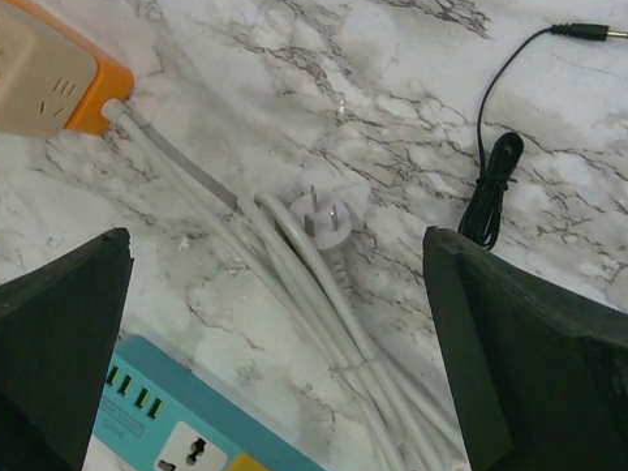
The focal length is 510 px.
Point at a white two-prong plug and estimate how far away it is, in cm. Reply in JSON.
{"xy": [323, 215], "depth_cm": 27.0}
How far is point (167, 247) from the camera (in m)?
0.316
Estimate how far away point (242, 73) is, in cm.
30.8
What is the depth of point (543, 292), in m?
0.093
